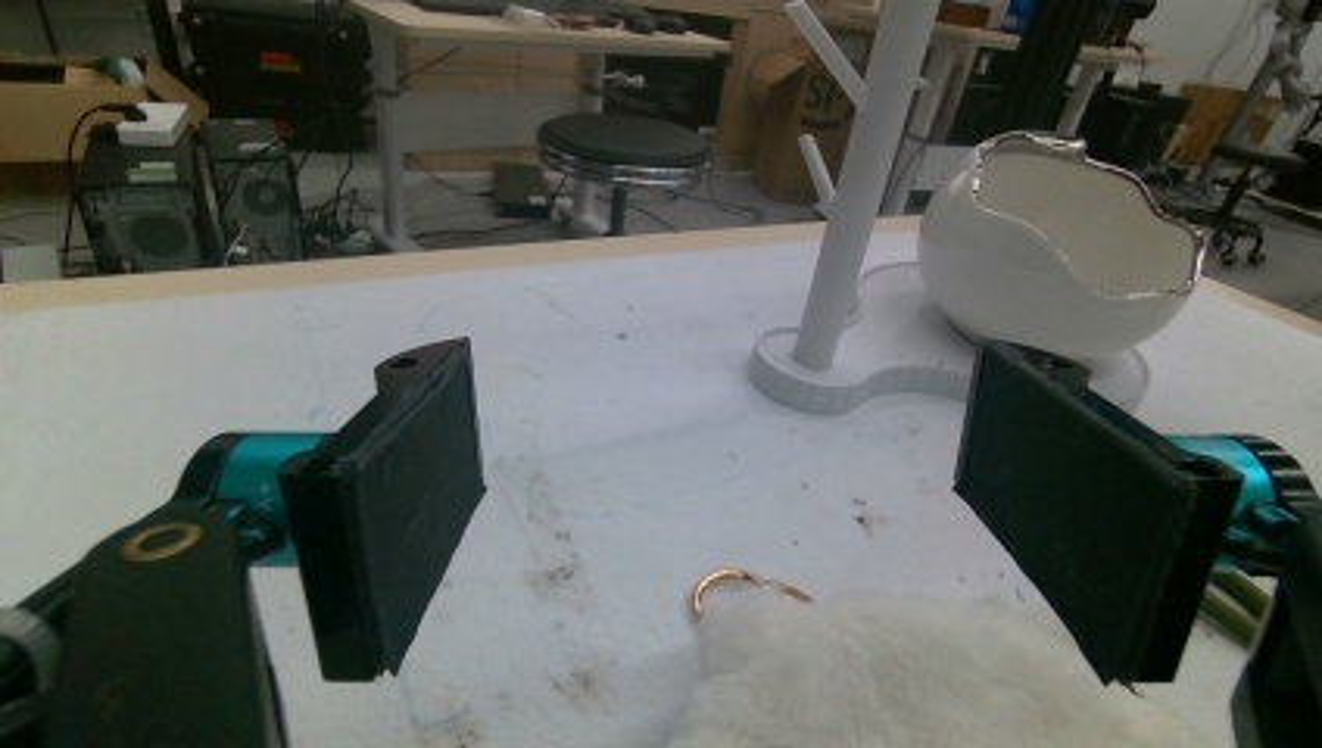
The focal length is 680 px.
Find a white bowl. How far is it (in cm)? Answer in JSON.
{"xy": [1058, 260], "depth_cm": 31.4}
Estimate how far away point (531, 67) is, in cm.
192.7
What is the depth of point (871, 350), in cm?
35.6
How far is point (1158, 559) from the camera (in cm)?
6.7
